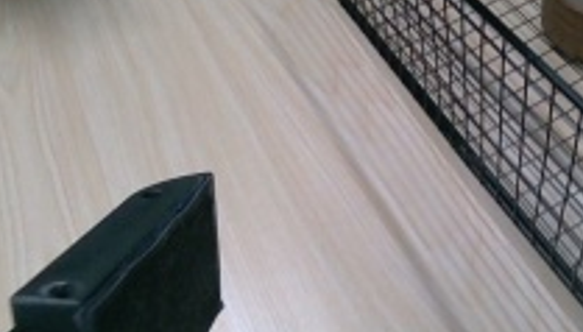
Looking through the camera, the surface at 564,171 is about two hundred sixty-four millimetres away.
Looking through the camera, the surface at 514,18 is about three hundred thirty-two millimetres away.
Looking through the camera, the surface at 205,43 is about three hundred ninety-seven millimetres away.
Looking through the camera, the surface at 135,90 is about three hundred eighty-seven millimetres away.
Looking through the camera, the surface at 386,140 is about three hundred eleven millimetres away.
